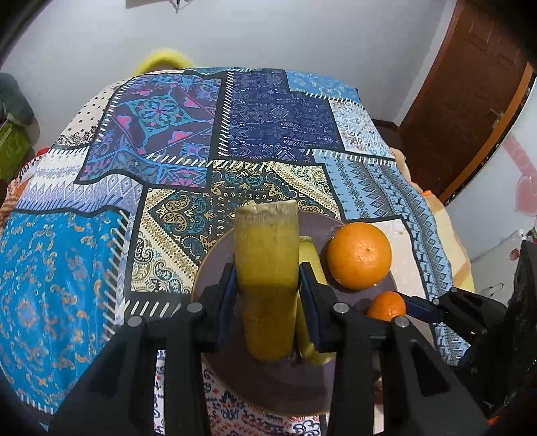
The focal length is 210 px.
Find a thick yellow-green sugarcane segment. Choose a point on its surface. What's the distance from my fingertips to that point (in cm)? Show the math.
Where the fingertips would meet: pixel (268, 269), depth ≈ 13.1 cm
Thick yellow-green sugarcane segment: pixel (265, 227), depth ≈ 10.3 cm
Forward = object depth − fingertip depth = 10.3 − 13.1 = -2.8 cm
Right of the fingertips ≈ -0.1 cm
Down from the fingertips ≈ -2.9 cm
Distance = √(forward² + right² + down²) = √((-2.8)² + (-0.1)² + (-2.9)²) = 4.0 cm
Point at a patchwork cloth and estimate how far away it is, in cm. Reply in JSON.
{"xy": [144, 180], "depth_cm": 20.5}
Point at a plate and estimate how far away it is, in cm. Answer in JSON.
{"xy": [288, 388], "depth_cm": 11.9}
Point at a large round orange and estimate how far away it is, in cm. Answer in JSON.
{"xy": [358, 255], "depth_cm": 16.0}
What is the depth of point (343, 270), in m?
0.163
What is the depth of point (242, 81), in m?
0.357
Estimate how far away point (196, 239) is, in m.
0.191
